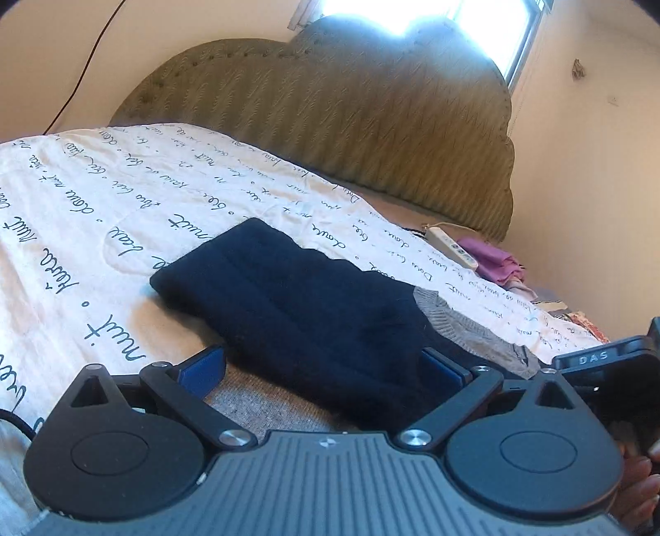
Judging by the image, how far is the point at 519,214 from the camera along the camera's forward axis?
1747 mm

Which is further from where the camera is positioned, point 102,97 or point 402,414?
point 102,97

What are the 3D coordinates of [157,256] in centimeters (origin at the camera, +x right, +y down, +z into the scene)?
(-11.8, -1.5, 19.5)

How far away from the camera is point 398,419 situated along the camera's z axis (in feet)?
0.466

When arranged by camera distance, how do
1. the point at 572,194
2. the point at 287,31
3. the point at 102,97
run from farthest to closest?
the point at 572,194
the point at 287,31
the point at 102,97

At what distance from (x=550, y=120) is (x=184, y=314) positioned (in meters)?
2.191

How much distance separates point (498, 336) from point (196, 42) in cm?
86.3

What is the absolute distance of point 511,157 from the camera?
4.459 feet

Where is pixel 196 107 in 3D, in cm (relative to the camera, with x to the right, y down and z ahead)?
(-31.8, -42.0, 63.0)

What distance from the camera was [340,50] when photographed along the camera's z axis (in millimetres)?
695

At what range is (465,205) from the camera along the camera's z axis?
138.6cm

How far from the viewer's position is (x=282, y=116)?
2.463 ft

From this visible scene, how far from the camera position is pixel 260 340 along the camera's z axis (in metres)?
0.151

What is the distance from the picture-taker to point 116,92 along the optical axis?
508mm

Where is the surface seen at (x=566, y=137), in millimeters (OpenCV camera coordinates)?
(1605, -932, 1405)

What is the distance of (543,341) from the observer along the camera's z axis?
0.383 metres

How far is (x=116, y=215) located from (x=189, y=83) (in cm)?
58.4

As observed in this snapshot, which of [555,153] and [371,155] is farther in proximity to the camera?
[555,153]

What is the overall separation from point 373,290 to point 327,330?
8.4 centimetres

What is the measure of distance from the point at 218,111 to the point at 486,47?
1.239m

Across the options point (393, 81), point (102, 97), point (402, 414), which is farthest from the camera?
point (393, 81)

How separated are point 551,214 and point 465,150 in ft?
3.048

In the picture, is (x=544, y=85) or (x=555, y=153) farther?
(x=555, y=153)
